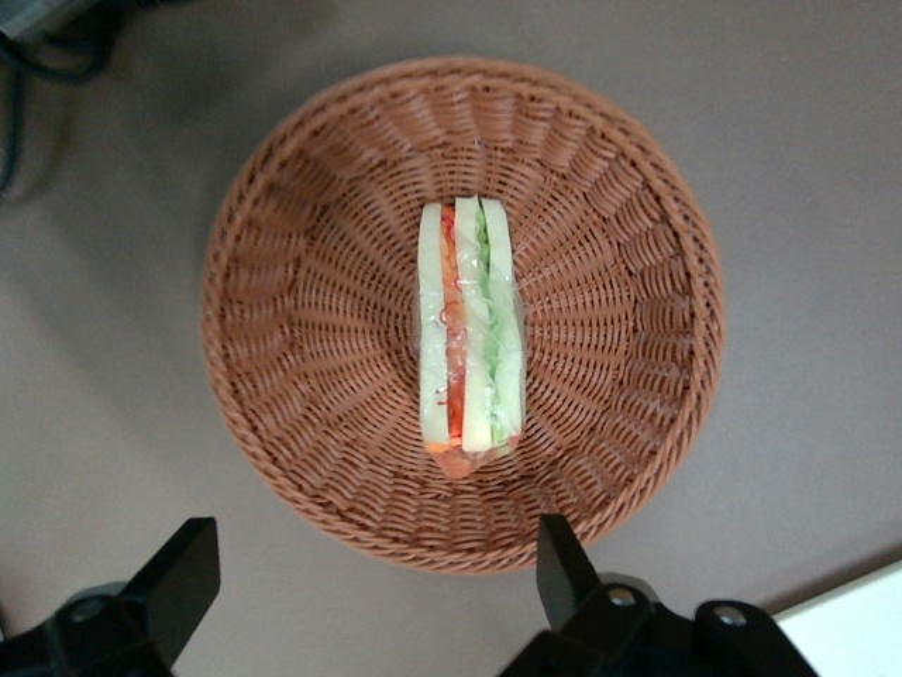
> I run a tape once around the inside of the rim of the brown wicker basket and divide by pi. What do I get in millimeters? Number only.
273
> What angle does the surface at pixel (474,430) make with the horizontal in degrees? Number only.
31
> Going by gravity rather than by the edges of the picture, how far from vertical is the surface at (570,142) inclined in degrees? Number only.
37
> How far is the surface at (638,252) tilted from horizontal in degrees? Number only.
63
